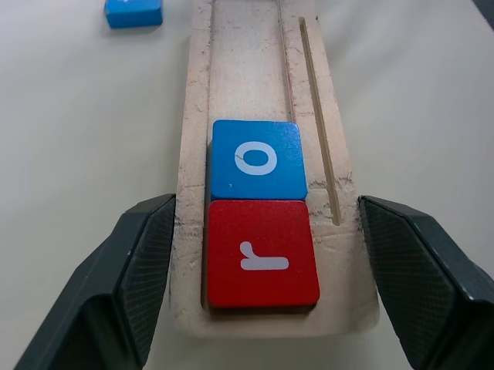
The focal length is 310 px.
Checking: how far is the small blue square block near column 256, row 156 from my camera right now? Its depth is about 103 mm.
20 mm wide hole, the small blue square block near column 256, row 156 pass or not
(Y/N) N
